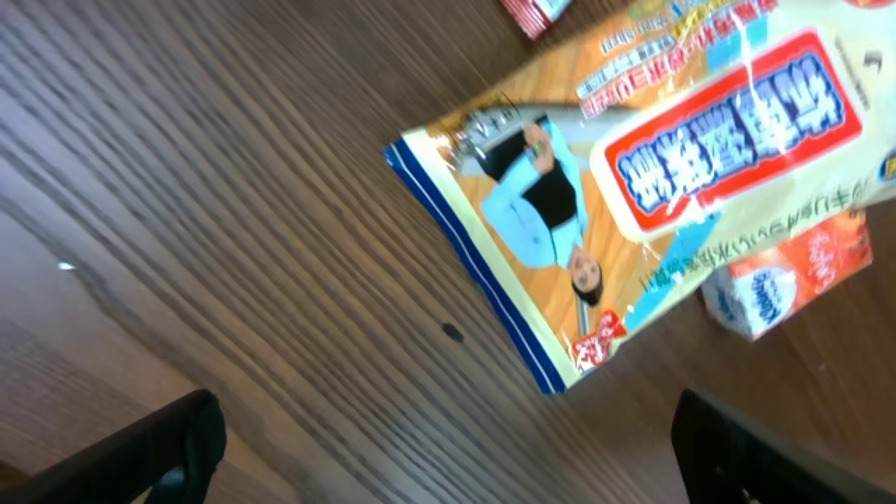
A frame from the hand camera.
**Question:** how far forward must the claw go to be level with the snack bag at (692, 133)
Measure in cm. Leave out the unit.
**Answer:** 10.9

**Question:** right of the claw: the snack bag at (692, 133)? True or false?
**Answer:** true

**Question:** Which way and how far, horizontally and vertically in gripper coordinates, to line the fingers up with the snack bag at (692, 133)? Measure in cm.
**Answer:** right 9.6; up 3.6

